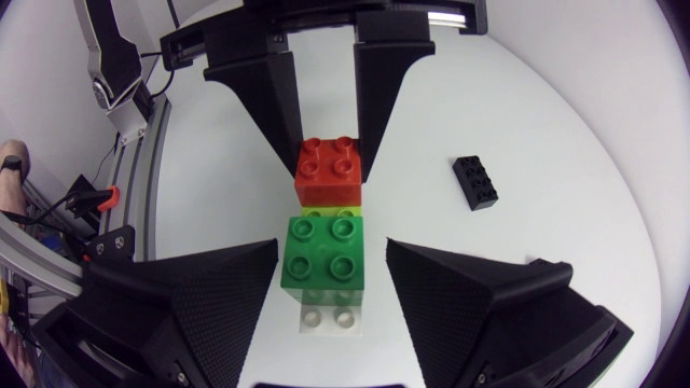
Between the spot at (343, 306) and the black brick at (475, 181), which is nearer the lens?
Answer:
the spot at (343, 306)
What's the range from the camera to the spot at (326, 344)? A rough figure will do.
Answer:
approximately 18 cm
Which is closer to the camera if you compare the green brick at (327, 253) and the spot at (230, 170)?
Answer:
the green brick at (327, 253)
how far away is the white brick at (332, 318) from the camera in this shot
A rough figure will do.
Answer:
approximately 10 cm
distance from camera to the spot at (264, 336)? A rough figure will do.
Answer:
approximately 18 cm
